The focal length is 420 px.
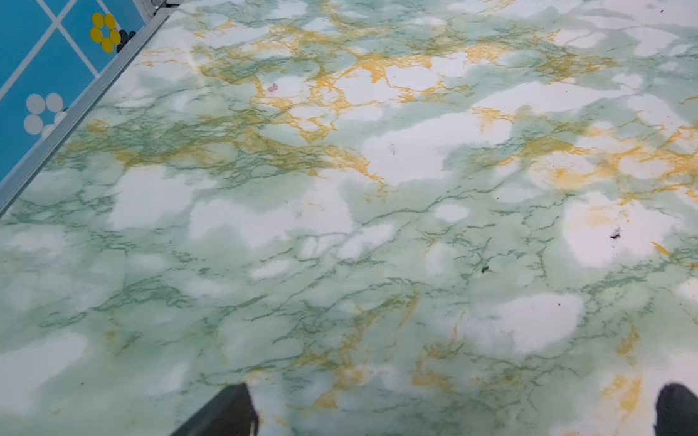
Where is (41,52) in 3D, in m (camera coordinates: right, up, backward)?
(-0.224, 0.120, -0.367)

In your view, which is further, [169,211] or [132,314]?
[169,211]

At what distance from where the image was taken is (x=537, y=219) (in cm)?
20.4

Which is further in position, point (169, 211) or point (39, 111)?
point (39, 111)

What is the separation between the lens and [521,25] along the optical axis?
30.3 cm

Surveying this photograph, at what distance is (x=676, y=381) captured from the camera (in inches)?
6.04

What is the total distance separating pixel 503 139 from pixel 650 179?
0.085m

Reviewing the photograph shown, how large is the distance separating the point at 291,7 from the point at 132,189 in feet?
0.626

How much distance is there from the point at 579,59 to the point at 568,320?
7.57 inches

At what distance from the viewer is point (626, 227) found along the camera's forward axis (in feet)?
0.629

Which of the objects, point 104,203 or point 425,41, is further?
point 425,41

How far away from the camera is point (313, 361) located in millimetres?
190

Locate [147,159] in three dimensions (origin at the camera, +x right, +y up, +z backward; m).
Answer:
(-0.112, 0.034, -0.275)

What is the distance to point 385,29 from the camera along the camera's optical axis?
324 mm

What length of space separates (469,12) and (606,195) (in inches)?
7.66

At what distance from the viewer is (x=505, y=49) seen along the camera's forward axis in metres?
0.288

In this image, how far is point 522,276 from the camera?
189 mm

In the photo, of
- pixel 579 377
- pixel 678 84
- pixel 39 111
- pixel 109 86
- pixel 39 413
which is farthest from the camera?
pixel 39 111

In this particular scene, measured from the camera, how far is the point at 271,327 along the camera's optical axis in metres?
0.202

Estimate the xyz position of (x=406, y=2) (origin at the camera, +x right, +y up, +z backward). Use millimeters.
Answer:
(50, 174, -344)

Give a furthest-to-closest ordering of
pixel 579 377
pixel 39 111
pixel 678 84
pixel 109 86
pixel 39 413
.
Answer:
pixel 39 111 > pixel 109 86 > pixel 678 84 > pixel 39 413 > pixel 579 377

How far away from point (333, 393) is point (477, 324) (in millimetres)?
65

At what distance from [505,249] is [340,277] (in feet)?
0.264
